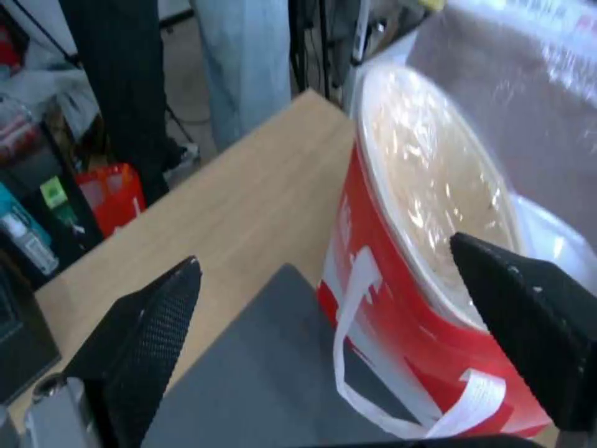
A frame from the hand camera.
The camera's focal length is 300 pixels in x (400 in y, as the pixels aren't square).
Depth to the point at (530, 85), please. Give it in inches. Looks like 13 inches.
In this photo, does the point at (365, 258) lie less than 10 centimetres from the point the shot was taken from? no
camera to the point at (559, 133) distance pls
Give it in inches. Somewhere near 13 inches.
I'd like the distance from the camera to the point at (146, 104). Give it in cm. 100 centimetres.
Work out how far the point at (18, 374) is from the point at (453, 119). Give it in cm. It's about 54 centimetres.
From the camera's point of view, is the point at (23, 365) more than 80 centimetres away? no
